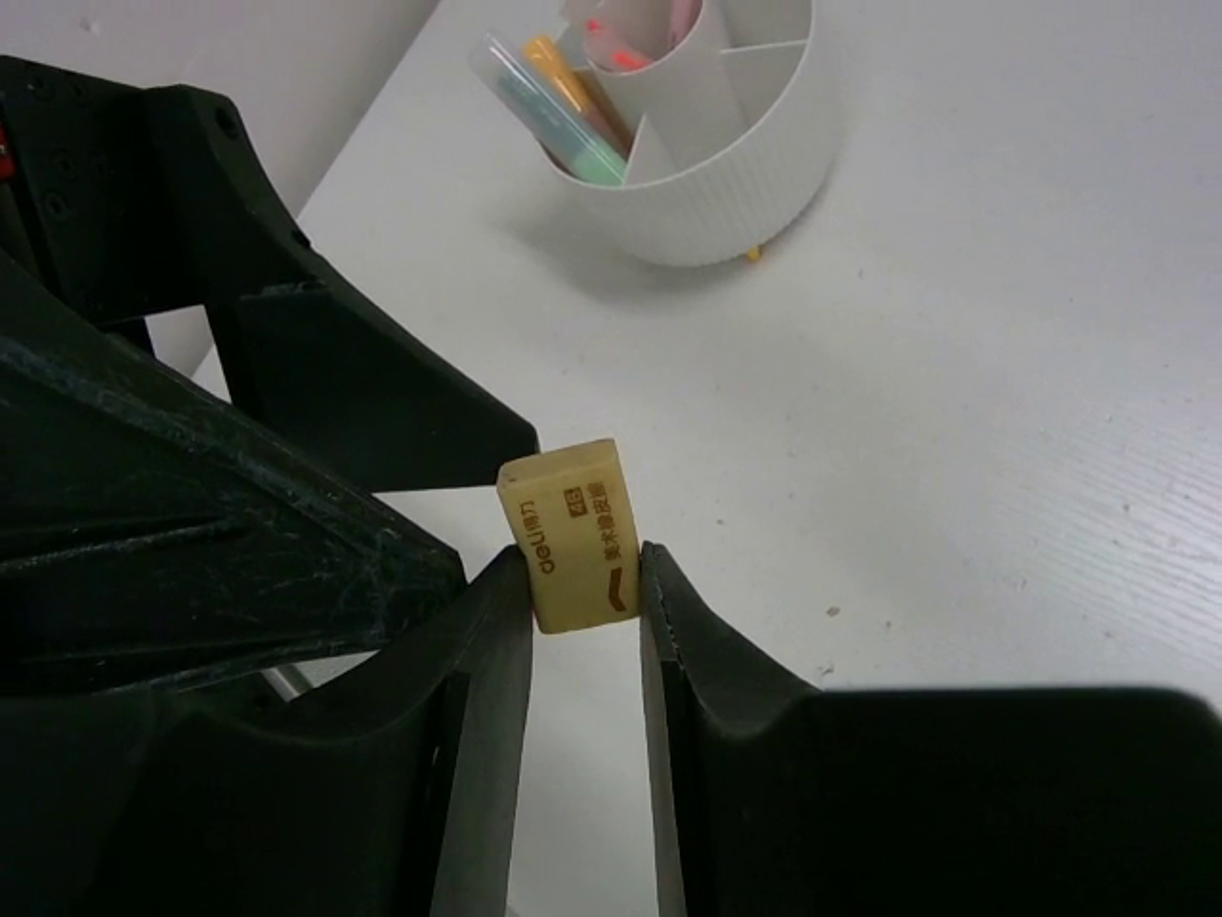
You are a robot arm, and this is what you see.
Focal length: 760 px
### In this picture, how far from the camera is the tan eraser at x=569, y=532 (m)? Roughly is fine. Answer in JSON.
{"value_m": 0.14}

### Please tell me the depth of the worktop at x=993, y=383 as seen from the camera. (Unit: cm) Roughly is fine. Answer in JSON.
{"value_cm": 34}

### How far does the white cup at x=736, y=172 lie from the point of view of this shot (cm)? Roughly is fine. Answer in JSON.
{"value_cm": 34}

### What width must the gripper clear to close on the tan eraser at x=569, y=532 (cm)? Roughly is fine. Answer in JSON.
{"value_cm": 2}

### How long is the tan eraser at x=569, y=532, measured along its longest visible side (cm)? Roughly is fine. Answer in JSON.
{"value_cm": 3}

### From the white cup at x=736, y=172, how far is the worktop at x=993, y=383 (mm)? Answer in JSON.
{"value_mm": 152}

